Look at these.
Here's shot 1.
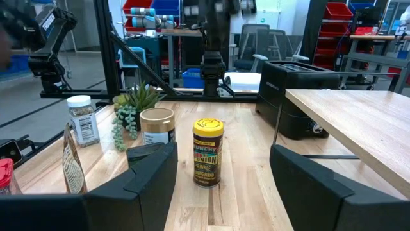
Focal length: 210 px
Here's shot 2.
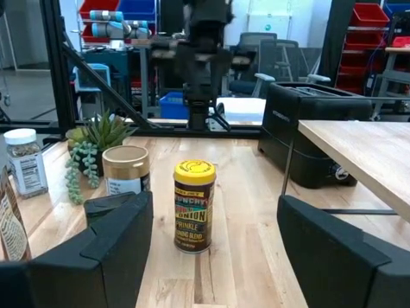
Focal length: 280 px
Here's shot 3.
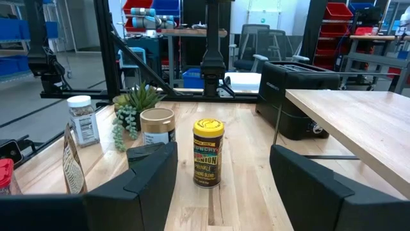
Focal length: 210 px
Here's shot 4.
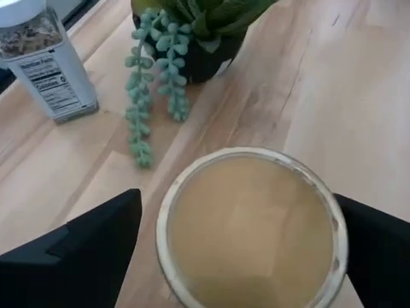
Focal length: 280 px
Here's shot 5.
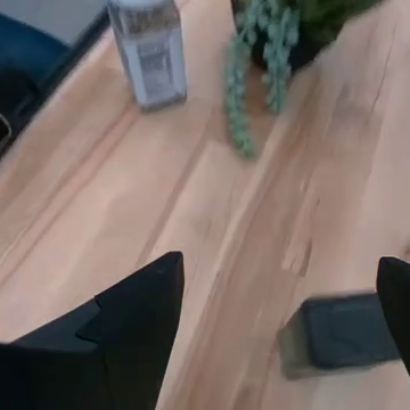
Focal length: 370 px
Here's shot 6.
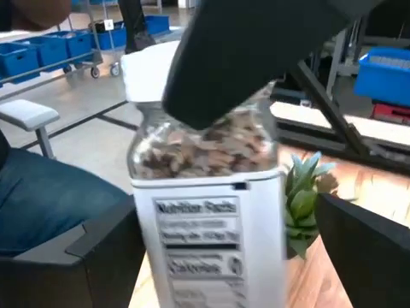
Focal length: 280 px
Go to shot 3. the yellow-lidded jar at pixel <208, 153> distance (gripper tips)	0.219 metres
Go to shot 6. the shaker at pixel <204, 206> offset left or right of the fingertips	0.012 metres to the left
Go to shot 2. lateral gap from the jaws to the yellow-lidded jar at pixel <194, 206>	0.007 metres to the left
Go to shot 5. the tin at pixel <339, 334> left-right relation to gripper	Right
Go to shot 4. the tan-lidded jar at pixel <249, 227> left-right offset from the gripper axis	0.003 metres to the right
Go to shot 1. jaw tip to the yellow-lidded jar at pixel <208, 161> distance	0.227 metres
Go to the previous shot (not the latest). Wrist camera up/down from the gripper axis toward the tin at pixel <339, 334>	Down
